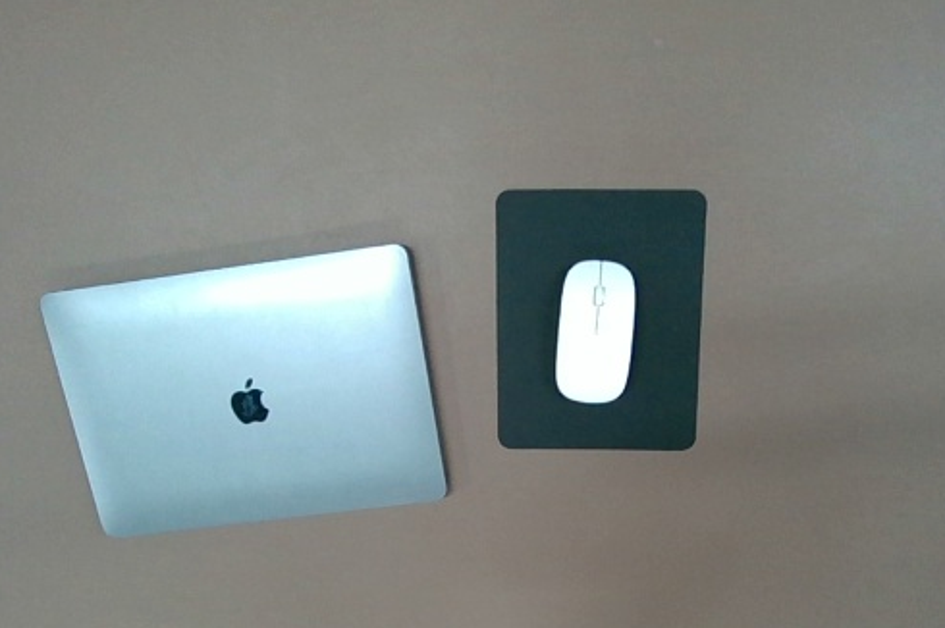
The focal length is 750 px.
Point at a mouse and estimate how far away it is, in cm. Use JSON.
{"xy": [600, 289], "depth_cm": 57.9}
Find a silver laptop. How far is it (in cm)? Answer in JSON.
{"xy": [253, 392], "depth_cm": 61.4}
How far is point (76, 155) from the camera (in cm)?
58.4
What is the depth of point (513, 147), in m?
0.58
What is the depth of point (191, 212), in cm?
59.2
